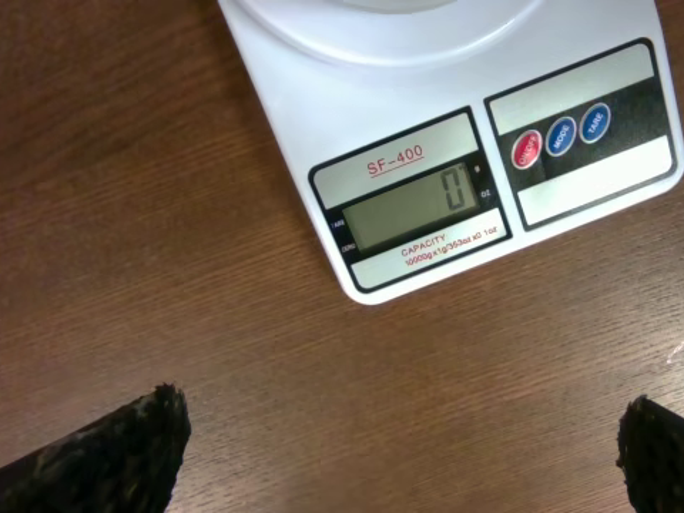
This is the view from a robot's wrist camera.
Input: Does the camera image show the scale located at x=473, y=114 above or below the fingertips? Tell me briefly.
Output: The scale located at x=473, y=114 appears above the fingertips in the camera image.
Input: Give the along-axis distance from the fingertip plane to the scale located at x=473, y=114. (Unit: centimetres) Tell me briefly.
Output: Roughly 11.4 centimetres.
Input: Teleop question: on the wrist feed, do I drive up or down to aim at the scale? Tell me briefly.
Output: Looks like up.
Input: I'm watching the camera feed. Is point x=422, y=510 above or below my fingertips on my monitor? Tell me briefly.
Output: Point x=422, y=510 appears below the fingertips in the 2D image.
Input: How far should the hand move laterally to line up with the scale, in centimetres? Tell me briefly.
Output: Looks like 2.4 centimetres to the right.
